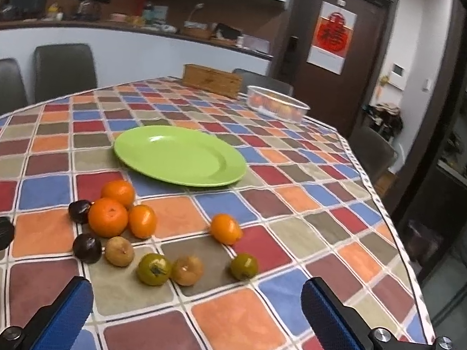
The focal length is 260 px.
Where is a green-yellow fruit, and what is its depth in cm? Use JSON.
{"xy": [154, 269], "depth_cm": 21.1}
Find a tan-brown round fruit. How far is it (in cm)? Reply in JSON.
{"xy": [187, 271], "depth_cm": 21.9}
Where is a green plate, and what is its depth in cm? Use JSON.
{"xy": [170, 154], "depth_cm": 43.6}
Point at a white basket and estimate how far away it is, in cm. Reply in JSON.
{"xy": [267, 102], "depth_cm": 88.3}
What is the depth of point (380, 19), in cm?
156.0
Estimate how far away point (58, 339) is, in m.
0.075
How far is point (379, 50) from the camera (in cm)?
164.4
